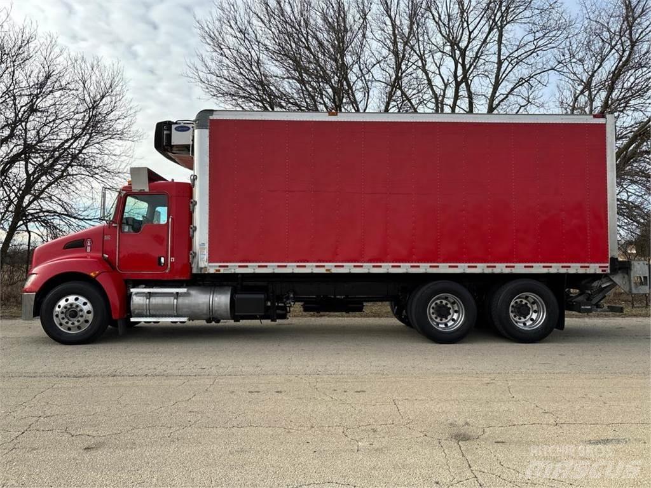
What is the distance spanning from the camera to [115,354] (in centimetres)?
679

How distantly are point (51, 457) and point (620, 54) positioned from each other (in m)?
18.2

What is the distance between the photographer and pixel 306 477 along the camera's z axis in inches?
119

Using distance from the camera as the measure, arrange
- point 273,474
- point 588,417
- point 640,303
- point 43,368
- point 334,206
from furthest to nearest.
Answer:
1. point 640,303
2. point 334,206
3. point 43,368
4. point 588,417
5. point 273,474

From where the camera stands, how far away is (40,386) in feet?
16.8

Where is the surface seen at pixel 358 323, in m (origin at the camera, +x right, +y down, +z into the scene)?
(0.70, 1.70, 9.85)

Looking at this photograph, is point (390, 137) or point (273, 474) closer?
point (273, 474)

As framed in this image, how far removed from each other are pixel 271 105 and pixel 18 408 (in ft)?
43.9

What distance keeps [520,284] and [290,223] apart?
4.02m

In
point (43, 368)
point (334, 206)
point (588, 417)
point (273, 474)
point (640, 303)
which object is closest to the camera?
point (273, 474)

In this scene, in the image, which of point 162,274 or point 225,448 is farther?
point 162,274

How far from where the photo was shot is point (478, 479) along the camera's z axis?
9.83 feet

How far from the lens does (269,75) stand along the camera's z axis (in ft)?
52.1

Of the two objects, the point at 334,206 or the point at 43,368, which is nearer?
the point at 43,368

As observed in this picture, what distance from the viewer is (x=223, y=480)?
2.98 m

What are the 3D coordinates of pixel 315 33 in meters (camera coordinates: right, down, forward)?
(-0.34, -7.18, 15.75)

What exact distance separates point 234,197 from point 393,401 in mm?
4415

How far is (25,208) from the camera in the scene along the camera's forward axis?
14.0 metres

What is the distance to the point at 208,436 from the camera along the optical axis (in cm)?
368

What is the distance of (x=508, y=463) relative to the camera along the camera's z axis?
3219mm

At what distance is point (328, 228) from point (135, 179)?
3.48 meters

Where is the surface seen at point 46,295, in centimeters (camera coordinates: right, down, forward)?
(-467, 86, 772)

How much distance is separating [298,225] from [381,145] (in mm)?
1907
